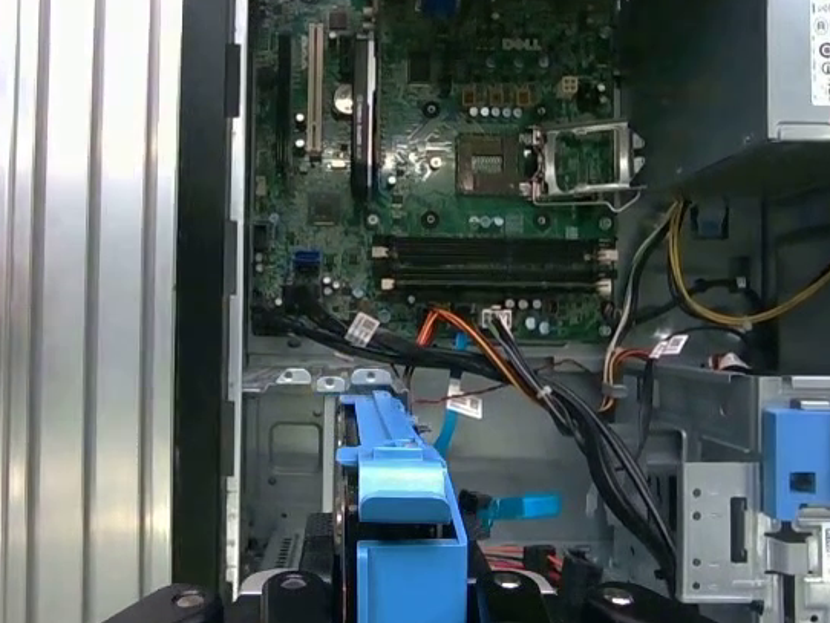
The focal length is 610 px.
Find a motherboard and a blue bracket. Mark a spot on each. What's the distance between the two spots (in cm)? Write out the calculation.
Motherboard: at (403, 98), depth ≈ 41.1 cm
Blue bracket: at (801, 440), depth ≈ 25.3 cm
Offset across the image ≈ 25.0 cm
Depth offset = 41.1 - 25.3 = 15.8 cm
Total distance = √(offset across the image² + depth offset²) = √(25.0² + 15.8²) = 29.6 cm
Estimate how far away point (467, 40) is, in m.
0.411
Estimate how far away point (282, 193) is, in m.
0.407
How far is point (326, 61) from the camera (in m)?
0.408
